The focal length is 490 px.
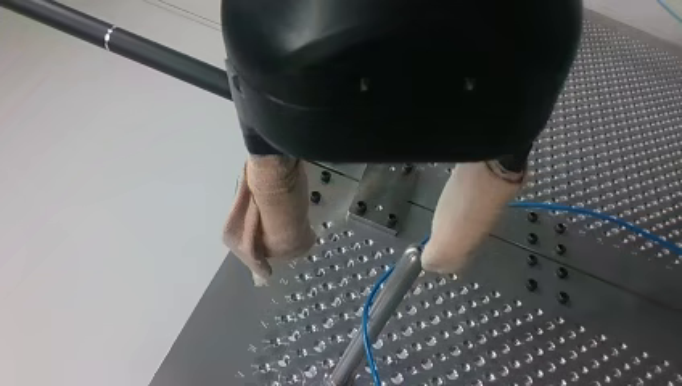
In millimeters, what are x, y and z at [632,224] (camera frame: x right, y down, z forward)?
(319, 18, 547)

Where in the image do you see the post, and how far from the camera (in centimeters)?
(385,303), 25.2 centimeters

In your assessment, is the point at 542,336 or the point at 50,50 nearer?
the point at 542,336

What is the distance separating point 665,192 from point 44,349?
667mm

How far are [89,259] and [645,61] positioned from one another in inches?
36.79

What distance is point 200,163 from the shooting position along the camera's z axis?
0.443m

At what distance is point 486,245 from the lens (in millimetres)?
466

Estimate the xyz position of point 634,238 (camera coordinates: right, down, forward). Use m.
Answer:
(0.313, 0.033, 0.533)

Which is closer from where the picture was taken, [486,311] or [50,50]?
[486,311]

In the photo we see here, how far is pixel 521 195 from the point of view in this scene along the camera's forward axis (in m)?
0.531

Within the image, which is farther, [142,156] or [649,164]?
[649,164]

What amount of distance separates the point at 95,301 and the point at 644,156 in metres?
0.663

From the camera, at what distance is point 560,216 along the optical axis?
20.61 inches

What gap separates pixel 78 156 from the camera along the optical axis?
16.17 inches

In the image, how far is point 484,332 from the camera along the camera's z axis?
40.0 cm

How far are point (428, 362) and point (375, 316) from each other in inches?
5.08

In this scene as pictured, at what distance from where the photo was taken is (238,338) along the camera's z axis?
34.2 centimetres

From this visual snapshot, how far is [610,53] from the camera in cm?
85.1
